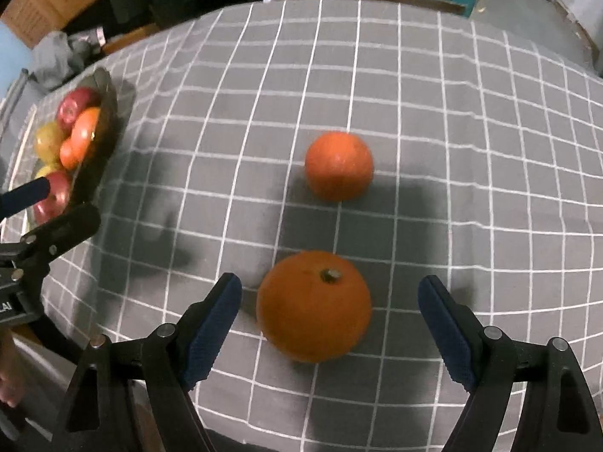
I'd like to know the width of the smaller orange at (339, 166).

Something like 4.3 cm.

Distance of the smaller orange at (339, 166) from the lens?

About 15.3 cm.

